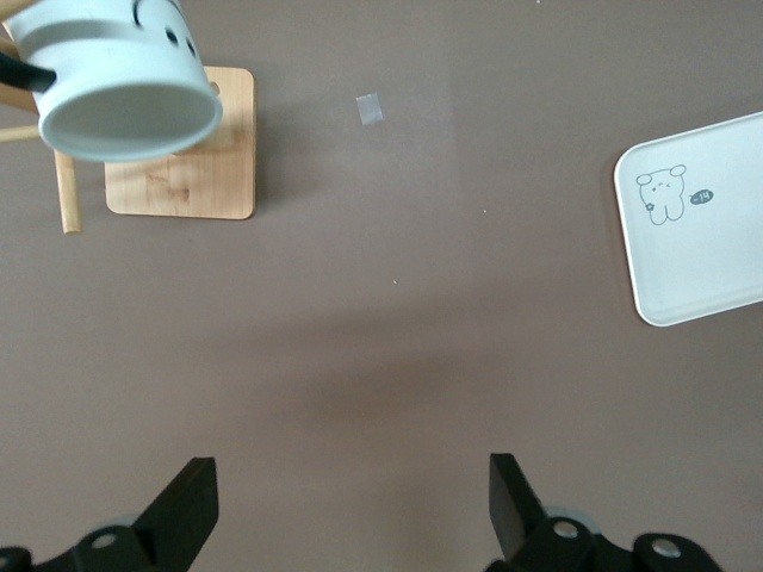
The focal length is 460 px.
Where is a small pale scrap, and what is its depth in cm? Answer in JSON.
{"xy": [370, 107], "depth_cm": 51.1}
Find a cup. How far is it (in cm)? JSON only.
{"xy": [112, 68], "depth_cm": 22.0}
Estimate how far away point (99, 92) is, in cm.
22.4
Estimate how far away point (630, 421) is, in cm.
58.3
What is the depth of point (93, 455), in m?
0.564
